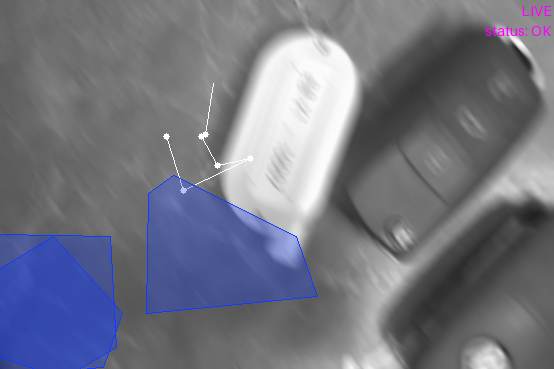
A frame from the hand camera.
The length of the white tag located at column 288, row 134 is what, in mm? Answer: 55 mm
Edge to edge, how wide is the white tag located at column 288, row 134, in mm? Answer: 30 mm
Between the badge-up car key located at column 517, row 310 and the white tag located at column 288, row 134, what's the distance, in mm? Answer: 78 mm
